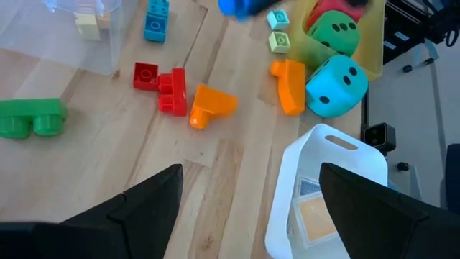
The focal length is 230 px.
You point straight at the green die at (336, 35) after moving 173 mm right and 75 mm up.
The lateral correction needed for the green two-stud block at (32, 118) is to the left.
The remaining forward travel before the fingers are even with the green two-stud block at (32, 118) is 155 mm.
The approach depth from the fingertips to the green die at (336, 35) is about 345 mm.
